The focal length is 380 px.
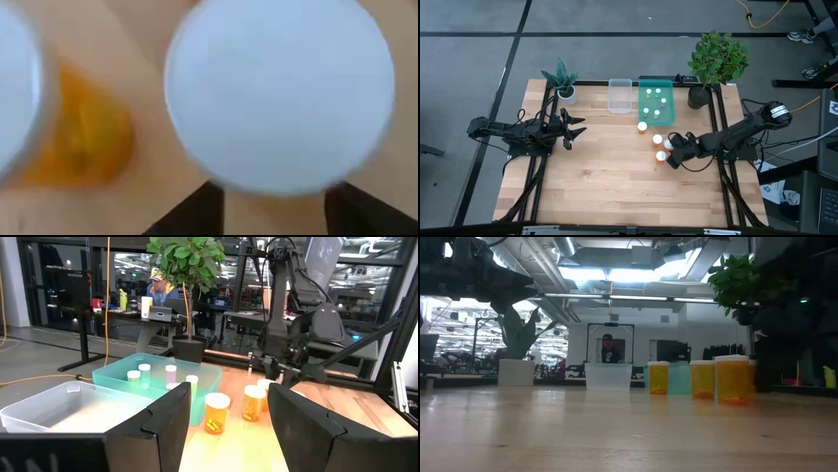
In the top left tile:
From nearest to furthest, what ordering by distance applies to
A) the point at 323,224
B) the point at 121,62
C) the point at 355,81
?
the point at 355,81, the point at 323,224, the point at 121,62

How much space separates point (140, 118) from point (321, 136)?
84 millimetres

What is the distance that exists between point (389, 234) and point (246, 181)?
30 mm

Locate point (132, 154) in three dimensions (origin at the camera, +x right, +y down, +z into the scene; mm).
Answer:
(-28, 14, 143)

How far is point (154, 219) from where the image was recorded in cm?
13.6

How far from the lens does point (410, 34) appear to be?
0.138 meters

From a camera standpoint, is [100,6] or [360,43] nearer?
[360,43]

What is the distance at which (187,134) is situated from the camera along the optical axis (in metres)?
0.082

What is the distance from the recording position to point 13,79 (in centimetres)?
7.9

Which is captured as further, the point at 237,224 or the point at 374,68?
the point at 237,224

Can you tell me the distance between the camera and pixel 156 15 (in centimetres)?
15.3

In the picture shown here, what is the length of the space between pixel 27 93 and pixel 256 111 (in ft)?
0.154

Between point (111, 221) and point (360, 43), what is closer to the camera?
point (360, 43)

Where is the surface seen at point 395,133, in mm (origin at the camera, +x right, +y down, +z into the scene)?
(69, 6, 131)

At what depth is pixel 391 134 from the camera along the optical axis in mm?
131

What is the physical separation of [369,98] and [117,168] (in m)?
0.094

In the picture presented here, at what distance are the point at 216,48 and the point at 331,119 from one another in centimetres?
3.0

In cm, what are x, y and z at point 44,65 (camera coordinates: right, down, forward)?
(-3.3, -1.1, 8.0)

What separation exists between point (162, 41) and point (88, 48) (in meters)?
0.030

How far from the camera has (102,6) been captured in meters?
0.157

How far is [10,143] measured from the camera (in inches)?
3.00

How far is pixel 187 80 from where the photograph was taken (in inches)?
3.30

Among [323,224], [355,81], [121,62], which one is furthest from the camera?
[121,62]
